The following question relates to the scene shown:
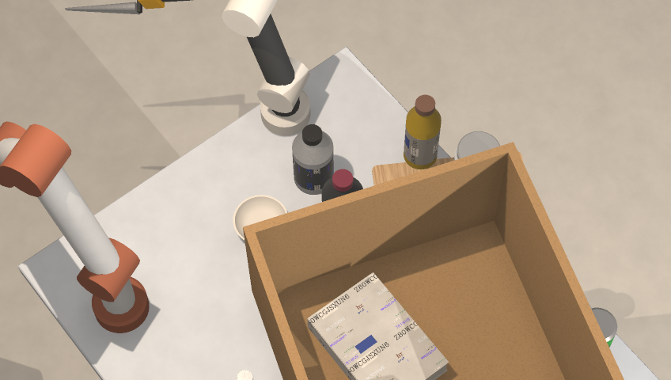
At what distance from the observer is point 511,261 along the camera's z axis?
2197mm

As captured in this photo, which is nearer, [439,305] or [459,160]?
[459,160]

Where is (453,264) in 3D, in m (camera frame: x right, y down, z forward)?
(0.178, 0.113, 2.195)

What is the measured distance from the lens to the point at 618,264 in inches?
123.87

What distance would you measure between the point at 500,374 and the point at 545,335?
9.2 cm

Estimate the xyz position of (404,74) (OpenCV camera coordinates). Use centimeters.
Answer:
(16.1, -26.7, 337.1)

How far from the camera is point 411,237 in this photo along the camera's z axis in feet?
7.145

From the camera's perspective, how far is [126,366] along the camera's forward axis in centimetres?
212.9

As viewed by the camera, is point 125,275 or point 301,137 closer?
point 125,275

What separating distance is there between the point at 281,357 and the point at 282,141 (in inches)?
16.37

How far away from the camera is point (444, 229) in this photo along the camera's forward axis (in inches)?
86.30

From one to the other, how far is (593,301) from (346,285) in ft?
3.523

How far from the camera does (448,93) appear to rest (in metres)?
3.347

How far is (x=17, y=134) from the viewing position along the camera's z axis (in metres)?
1.983

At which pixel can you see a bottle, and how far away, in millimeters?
[422, 134], 2175 millimeters

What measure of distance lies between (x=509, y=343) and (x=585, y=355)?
184mm

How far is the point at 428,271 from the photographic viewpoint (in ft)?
7.187

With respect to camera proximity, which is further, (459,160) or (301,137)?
(301,137)
